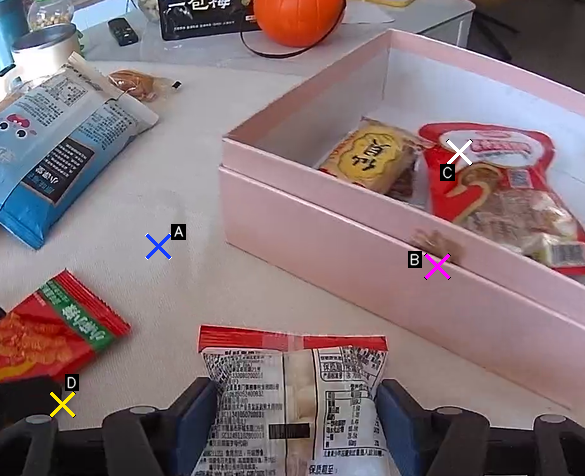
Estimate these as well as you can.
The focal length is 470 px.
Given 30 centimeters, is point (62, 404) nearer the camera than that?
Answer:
Yes.
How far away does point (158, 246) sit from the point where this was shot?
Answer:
About 25.2 centimeters.
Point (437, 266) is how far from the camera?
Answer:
About 17.7 centimeters.
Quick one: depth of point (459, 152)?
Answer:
About 27.5 centimeters.
